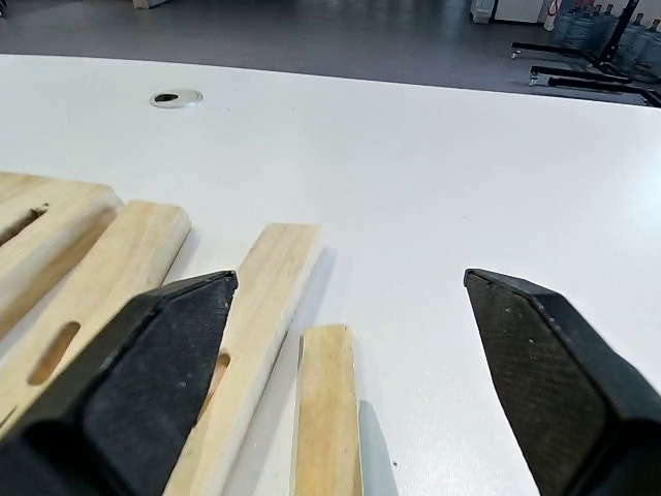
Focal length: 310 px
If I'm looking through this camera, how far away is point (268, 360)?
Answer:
6.0 inches
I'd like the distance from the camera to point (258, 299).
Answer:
6.7 inches
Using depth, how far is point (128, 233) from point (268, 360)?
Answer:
4.8 inches
